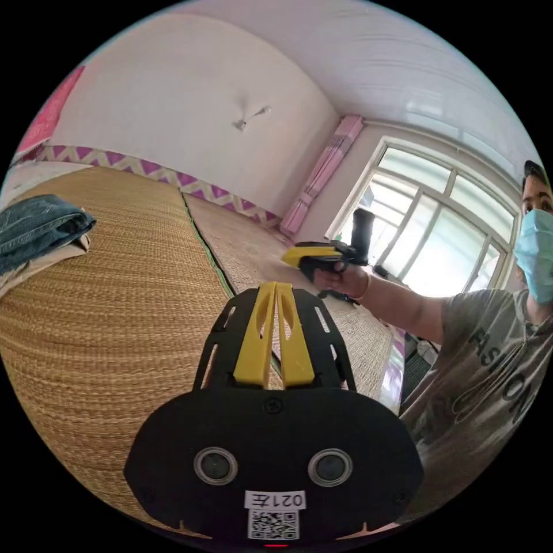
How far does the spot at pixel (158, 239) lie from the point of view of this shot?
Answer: 445 mm
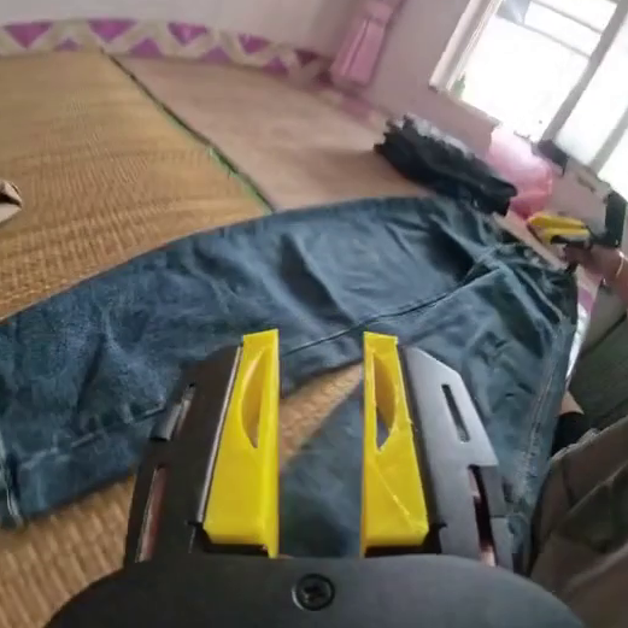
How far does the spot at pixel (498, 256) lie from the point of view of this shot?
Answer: 737 mm
